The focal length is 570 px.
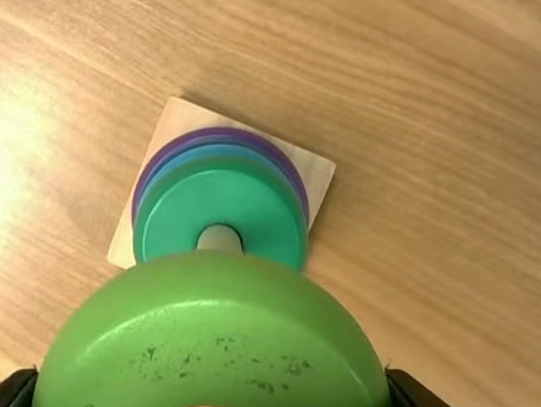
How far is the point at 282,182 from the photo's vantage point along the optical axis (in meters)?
0.197

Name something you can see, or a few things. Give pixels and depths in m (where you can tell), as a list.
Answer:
- dark green ring [221, 195]
- peg [220, 237]: 0.177 m
- light green ring [208, 346]

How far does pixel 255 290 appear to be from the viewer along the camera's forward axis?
0.276 ft

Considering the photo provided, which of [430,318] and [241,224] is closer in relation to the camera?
[241,224]

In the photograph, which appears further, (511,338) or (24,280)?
(511,338)

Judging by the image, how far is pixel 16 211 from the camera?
0.898 feet

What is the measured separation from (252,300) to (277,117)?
20.4cm

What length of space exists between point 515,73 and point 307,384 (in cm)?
24.6

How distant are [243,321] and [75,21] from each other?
22.9 centimetres

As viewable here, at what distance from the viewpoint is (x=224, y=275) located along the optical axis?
85 mm

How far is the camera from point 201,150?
8.07 inches

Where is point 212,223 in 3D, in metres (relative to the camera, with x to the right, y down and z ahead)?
(-0.019, 0.006, 0.187)

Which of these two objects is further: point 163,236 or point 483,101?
point 483,101

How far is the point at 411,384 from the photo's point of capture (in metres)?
0.087

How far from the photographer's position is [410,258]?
0.294 meters

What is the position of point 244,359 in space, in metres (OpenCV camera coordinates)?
(-0.004, 0.022, 0.082)

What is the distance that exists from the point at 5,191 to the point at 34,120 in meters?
0.038

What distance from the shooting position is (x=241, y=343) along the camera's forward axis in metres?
0.081
